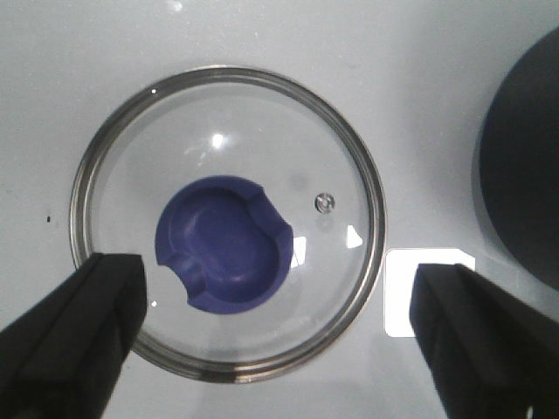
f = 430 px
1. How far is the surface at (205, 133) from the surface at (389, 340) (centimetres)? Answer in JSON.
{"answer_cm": 16.1}
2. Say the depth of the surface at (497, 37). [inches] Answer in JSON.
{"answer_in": 9.4}
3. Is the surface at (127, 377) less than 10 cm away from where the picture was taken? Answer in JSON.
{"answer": false}
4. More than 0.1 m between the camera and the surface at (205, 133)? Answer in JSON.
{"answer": true}
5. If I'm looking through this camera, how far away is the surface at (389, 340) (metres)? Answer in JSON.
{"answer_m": 0.257}
